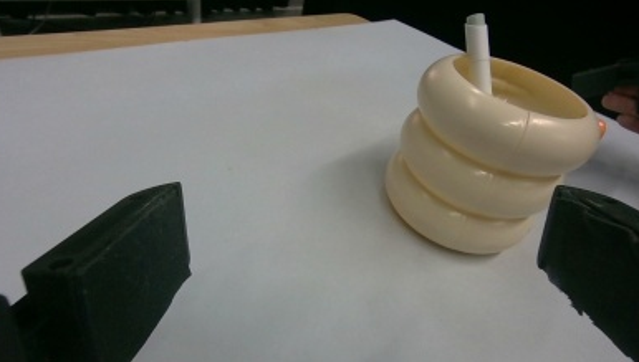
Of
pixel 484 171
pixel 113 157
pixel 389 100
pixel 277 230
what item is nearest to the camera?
pixel 484 171

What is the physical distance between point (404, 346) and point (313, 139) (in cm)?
17.9

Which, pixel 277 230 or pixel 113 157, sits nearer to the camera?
pixel 277 230

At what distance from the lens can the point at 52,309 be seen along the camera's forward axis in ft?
0.19

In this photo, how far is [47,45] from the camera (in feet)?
1.23

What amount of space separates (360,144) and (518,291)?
0.16 m

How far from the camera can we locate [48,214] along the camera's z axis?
197mm

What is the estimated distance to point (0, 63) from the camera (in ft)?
0.99

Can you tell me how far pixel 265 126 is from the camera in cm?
30.4

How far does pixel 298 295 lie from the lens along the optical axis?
0.614 ft

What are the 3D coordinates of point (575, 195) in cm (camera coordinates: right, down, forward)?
(5.7, 0.3, 7.8)

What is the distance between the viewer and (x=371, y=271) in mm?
208

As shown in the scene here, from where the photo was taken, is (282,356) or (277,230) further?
(277,230)

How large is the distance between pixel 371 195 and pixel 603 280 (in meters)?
0.19

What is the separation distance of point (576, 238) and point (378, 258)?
5.78 inches

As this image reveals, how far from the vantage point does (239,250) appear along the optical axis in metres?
0.20

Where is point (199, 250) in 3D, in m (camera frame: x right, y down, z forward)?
(-0.065, 0.038, 0.196)
